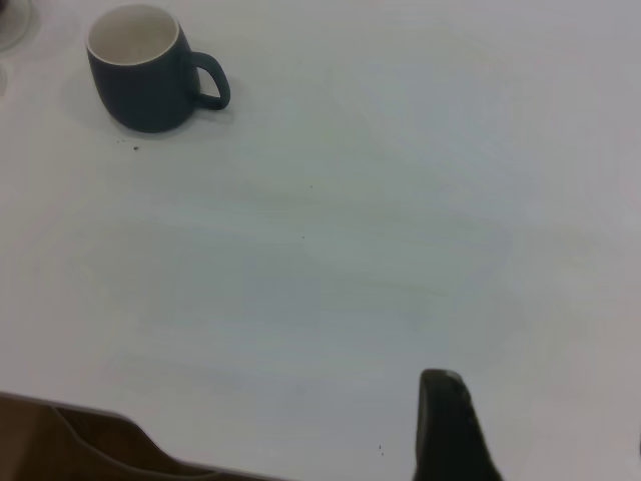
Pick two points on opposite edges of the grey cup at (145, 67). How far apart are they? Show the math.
Physical size ≈ 9.4 cm
Edges: (96, 88), (190, 49)
Size in pixels = √((190 - 96)² + (88 - 49)²) = 102 px
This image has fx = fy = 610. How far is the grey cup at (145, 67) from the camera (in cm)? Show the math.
Distance from the camera = focal length × physical size / size in pixels = 610 × 9.4 / 102 = 56.2 cm
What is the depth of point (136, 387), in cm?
46.8
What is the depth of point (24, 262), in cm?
52.1
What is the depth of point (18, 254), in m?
0.53
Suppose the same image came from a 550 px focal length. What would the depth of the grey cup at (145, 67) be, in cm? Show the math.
Distance from the camera = focal length × physical size / size in pixels = 550 × 9.4 / 102 = 50.7 cm
